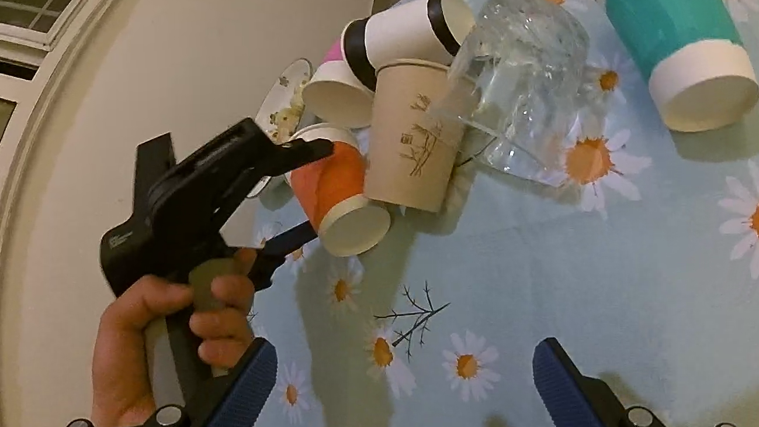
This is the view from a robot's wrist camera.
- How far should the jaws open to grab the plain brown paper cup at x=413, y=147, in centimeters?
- 5.5cm
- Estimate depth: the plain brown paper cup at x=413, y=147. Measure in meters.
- 0.201m
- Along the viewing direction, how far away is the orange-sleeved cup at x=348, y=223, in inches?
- 9.7in
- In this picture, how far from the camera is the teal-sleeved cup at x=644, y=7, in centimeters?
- 9.7cm
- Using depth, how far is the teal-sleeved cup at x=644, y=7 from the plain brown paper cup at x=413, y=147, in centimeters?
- 14.6cm
